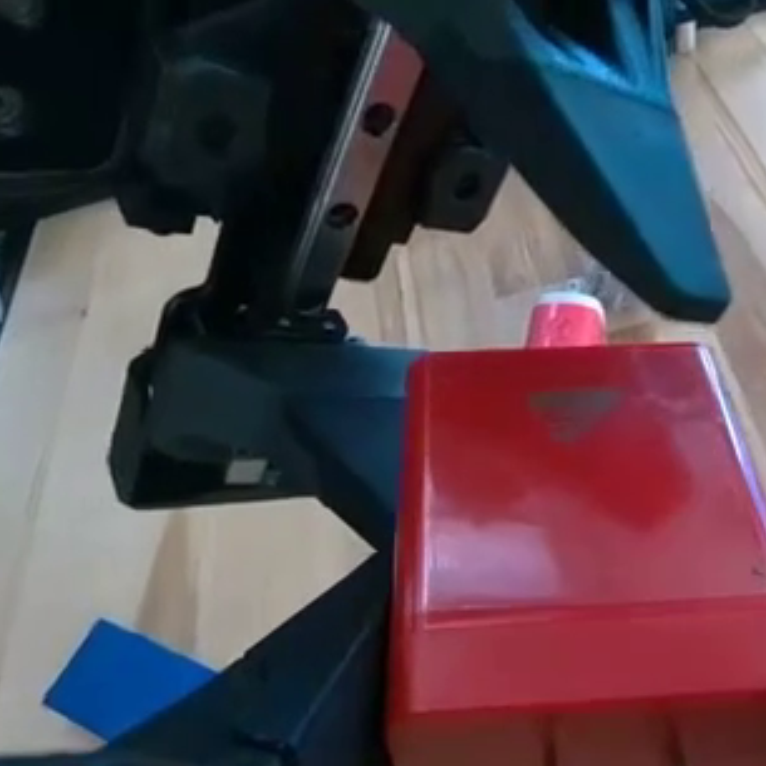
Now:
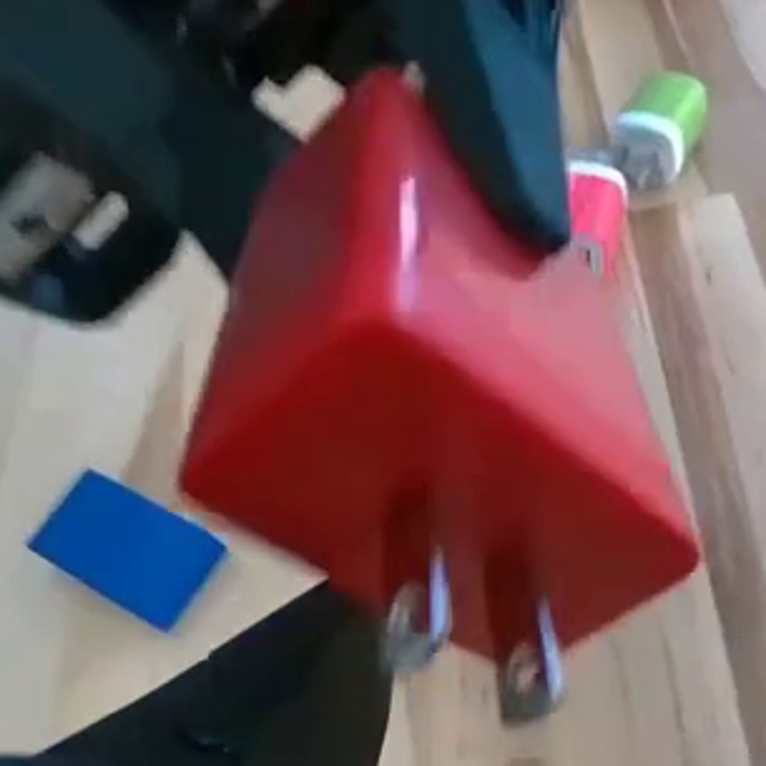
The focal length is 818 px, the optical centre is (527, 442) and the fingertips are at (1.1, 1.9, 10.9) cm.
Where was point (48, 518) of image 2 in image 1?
[62, 672]
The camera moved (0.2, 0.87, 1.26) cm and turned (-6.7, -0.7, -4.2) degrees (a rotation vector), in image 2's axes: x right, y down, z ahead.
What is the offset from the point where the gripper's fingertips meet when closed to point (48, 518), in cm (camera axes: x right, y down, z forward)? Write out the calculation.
Match in image 1: (62, 672)
Lens distortion: small
With the camera's turn undone = (62, 672) rotated by (6.7, 0.7, 4.2) degrees = (74, 538)
Disparity in x = 74 - 48 = 26 px
Pixels from centre = 74 - 527 = -453 px
Depth = (focal length * move right - pixels from centre * move ahead) / disparity = (818 * 0.2 - (-453) * 1.26) / 26 = (163.6 - (-570.78)) / 26 = 734.38 / 26 = 28.2 cm
Right of the camera = (x - centre x) * depth / focal length = (48 - 527) * 28.2 / 818 = -16.5 cm
Down from the camera = (y - centre y) * depth / focal length = (518 - 442) * 28.2 / 818 = 2.6 cm
From the fingertips = (right, down, depth) - fingertips = (-16.5, 2.6, 28.2) - (1.1, 1.9, 10.9) = (-17.6, 0.7, 17.3) cm
Between the fingers? no
